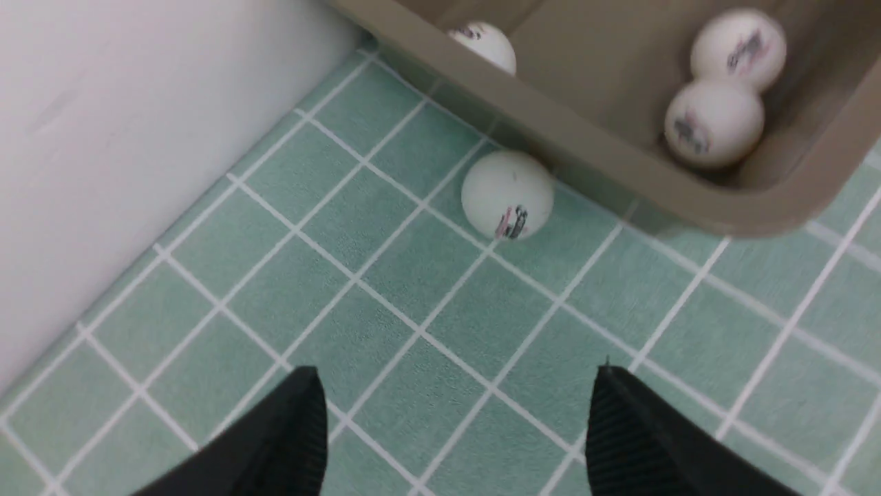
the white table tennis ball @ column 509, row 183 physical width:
44 mm
